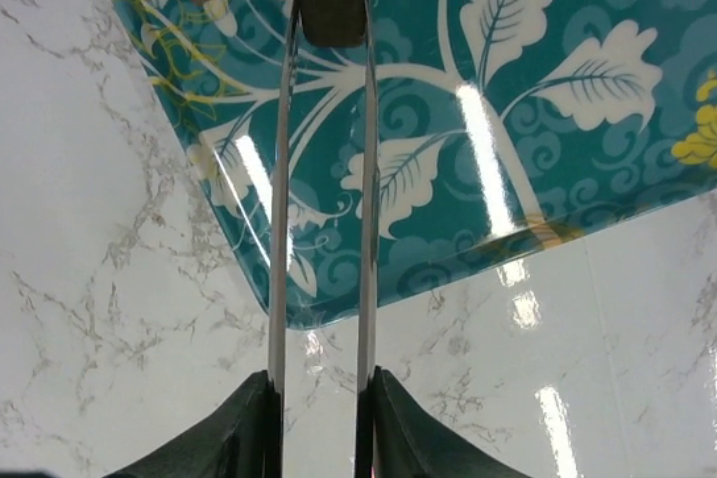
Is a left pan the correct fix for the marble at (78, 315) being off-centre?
Yes.

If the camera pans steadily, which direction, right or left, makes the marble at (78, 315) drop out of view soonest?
Right.

